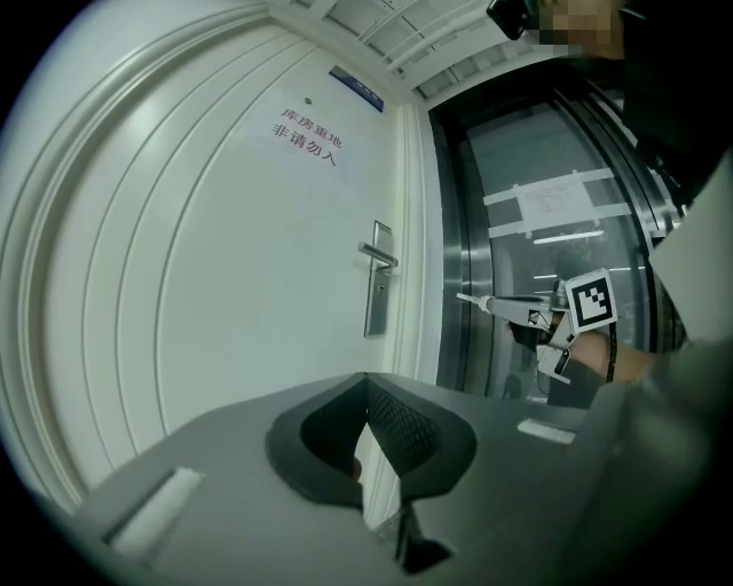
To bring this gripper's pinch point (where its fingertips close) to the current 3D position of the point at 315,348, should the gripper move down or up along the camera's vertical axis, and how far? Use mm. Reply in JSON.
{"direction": "down", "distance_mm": 78}

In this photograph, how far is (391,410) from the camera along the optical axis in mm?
78

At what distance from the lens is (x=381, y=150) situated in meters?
0.55

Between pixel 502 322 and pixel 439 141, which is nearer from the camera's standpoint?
pixel 502 322

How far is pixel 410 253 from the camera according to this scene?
0.53 m

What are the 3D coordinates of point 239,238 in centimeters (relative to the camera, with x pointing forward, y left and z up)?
(27.3, 23.8, 9.3)

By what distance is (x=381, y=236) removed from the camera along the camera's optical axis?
19.68 inches

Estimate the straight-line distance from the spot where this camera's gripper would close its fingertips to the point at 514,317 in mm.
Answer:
233

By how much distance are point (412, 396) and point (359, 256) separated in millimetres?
399

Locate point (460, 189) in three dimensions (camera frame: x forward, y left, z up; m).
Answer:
(0.765, -0.489, 0.518)

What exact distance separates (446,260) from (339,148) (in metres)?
0.59

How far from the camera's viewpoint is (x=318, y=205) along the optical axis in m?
0.38

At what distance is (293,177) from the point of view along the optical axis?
1.119ft

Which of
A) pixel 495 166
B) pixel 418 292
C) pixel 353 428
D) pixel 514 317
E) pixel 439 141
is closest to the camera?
pixel 353 428

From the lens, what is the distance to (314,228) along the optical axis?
0.37 m

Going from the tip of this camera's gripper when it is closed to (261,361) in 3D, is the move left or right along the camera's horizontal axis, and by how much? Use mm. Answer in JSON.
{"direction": "left", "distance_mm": 208}

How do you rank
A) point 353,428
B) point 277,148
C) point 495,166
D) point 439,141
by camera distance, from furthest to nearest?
1. point 439,141
2. point 495,166
3. point 277,148
4. point 353,428

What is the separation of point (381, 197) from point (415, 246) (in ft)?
0.64

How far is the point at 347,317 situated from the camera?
41.1cm

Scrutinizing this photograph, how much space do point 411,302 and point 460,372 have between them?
0.40m

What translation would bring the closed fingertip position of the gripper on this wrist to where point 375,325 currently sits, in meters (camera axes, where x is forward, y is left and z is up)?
(0.342, -0.012, -0.047)

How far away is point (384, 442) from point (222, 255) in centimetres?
35.3

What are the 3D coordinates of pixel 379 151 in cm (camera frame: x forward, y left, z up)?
(53.7, -4.5, 50.4)

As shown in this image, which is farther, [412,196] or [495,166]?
[495,166]

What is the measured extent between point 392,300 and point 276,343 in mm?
321

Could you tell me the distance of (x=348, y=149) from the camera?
1.464 feet
